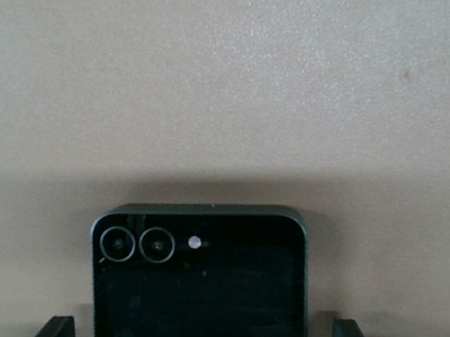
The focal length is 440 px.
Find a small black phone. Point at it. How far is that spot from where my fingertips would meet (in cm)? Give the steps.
Where the fingertips would meet: at (204, 327), depth ≈ 16.4 cm
Small black phone: at (199, 284), depth ≈ 13.8 cm
Ahead = object depth - fingertip depth = 13.8 - 16.4 = -2.6 cm
Right of the fingertips ≈ 0.0 cm
Down from the fingertips ≈ -2.4 cm
Total distance = √(ahead² + right² + down²) = √((-2.6)² + 0.0² + (-2.4)²) = 3.5 cm
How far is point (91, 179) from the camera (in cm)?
15.6
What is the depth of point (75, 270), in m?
0.159
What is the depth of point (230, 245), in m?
0.137
